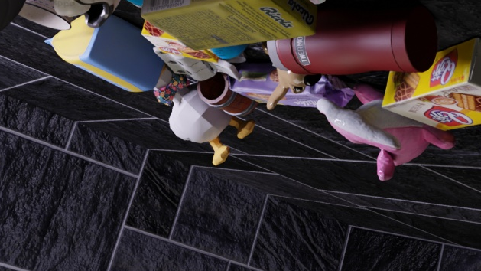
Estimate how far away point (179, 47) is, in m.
1.058
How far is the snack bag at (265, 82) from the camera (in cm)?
120.4
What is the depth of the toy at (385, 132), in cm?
109.6
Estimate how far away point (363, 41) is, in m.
0.834
